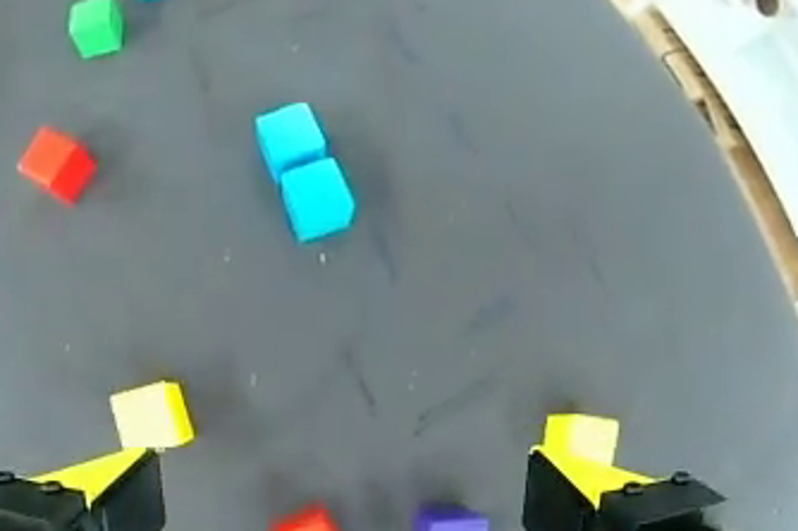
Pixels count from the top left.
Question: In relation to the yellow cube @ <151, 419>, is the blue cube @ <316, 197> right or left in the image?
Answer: right

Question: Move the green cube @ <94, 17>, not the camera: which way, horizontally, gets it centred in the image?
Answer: right

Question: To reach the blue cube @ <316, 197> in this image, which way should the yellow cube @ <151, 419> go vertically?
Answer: up

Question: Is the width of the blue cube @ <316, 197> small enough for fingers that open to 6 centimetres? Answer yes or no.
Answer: yes

